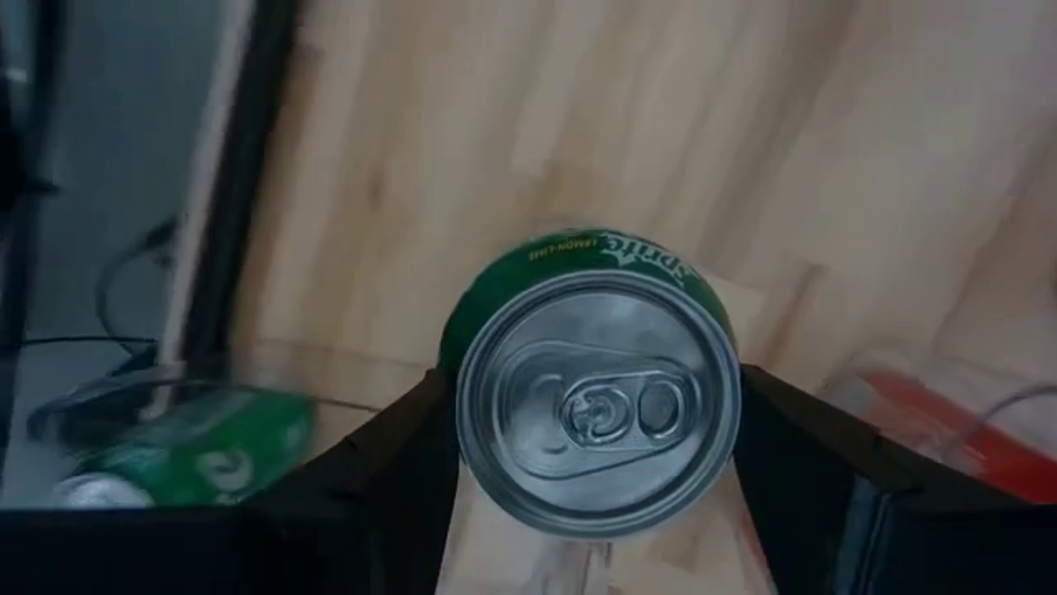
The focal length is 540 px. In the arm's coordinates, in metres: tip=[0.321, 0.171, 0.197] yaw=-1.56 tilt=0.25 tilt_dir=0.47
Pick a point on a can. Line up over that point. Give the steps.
Can: pixel (588, 337)
Spot straight below the gripper: (581, 395)
Gap right in the image ≈ 0.001 m
Gap up in the image ≈ 0.013 m
Image right, in the arm's axes = (cos(yaw), sin(yaw)) = (cos(-1.56), sin(-1.56)) = (0.011, -1.000)
Image up, in the arm's axes = (-sin(yaw), cos(yaw)) = (1.000, 0.011)
Move = gap right · image right + gap up · image up = 0.001 · (0.011, -1.000) + 0.013 · (1.000, 0.011) = (0.013, -0.001) m
Goal = tip + move = (0.321, 0.171) + (0.013, -0.001) = (0.334, 0.170) m
Length of the move = √(0.013² + (-0.001)²) = 0.013 m
Lined up before the move (within 0.02 m)? 0.013 < 0.02, so yes
